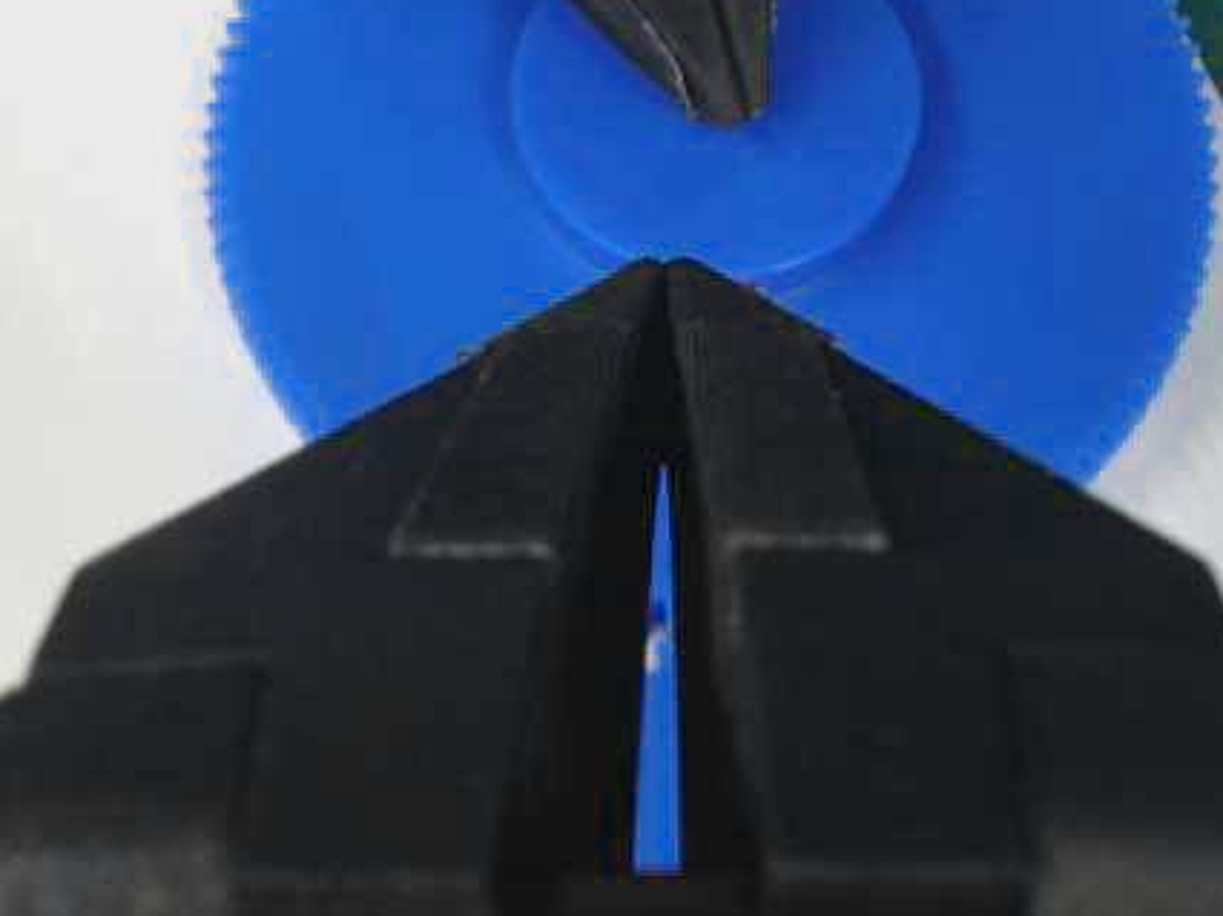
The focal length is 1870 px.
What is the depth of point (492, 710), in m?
0.07
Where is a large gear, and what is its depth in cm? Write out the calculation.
Position in the image: (1000, 185)
Edge pixels: (223, 60), (1209, 119)
Size in the image = sqrt((1209 - 223)^2 + (119 - 60)^2) = 988 px
Actual size: about 15.5 cm
Depth = focal length * actual size / size in the image = 1870 * 15.5 / 988 = 29.3 cm
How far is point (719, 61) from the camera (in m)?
0.25
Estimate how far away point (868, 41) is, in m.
0.29
